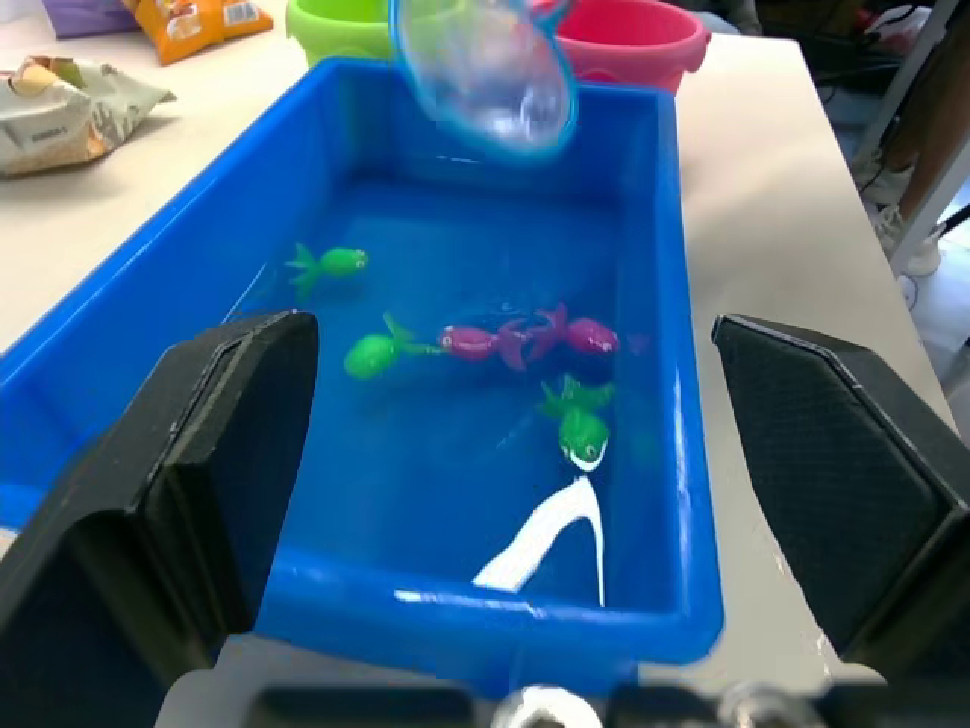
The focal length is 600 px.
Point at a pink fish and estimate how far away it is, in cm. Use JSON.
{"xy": [466, 342], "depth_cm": 24.2}
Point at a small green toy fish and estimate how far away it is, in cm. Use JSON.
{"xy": [341, 261], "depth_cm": 28.6}
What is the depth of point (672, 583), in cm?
13.1
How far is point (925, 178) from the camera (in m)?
1.189
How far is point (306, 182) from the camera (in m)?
0.301
